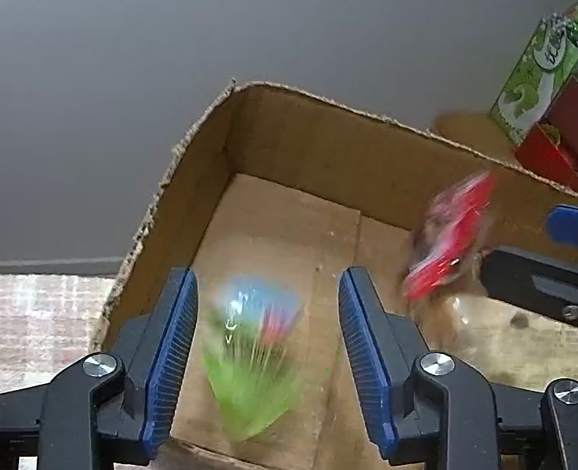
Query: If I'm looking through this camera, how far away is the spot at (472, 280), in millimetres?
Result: 201 millimetres.
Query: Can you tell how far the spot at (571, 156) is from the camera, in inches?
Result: 27.7 inches.
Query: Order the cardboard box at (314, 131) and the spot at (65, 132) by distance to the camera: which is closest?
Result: The cardboard box at (314, 131).
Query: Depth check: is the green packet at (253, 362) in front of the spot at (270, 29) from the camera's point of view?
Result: Yes.
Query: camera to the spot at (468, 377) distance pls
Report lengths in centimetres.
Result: 7.9 centimetres.
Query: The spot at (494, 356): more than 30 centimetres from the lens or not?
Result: No.
